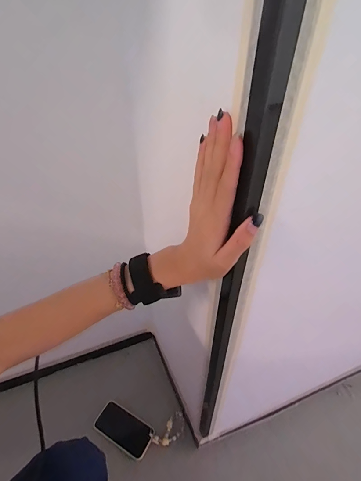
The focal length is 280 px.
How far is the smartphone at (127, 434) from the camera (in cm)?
71.2
